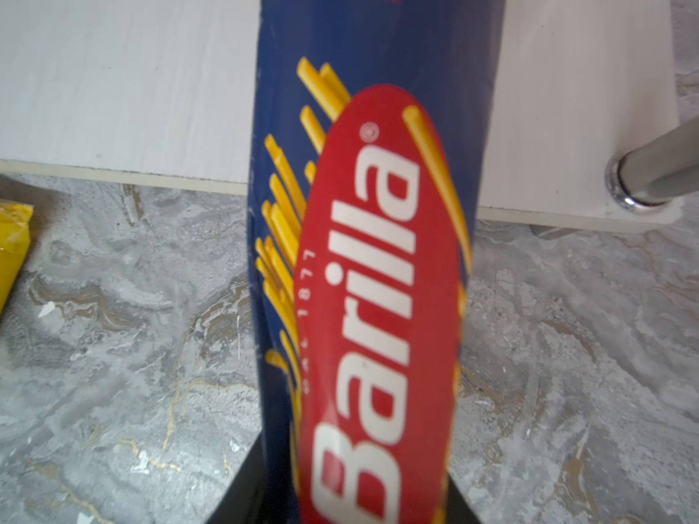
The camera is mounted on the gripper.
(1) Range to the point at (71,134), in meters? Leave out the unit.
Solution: 0.142
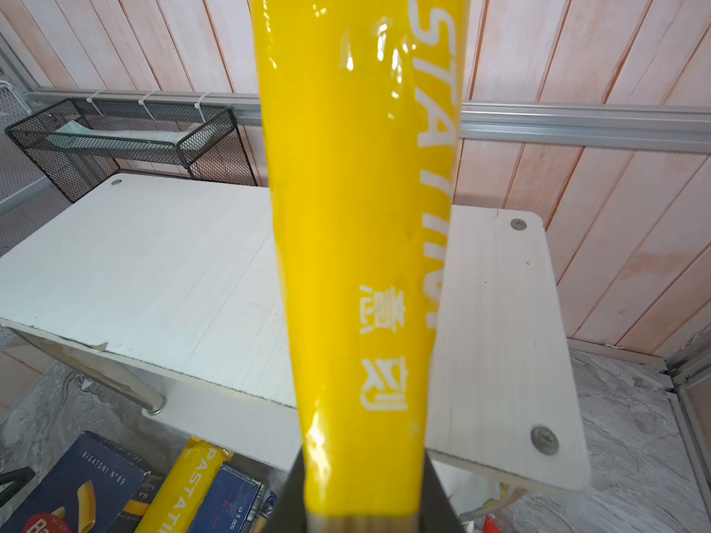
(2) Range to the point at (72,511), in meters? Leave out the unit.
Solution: 0.394
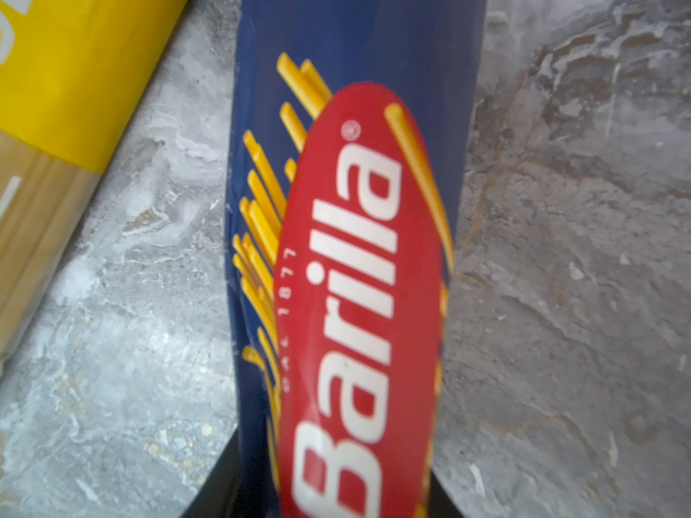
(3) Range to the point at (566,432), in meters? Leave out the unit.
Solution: 0.128
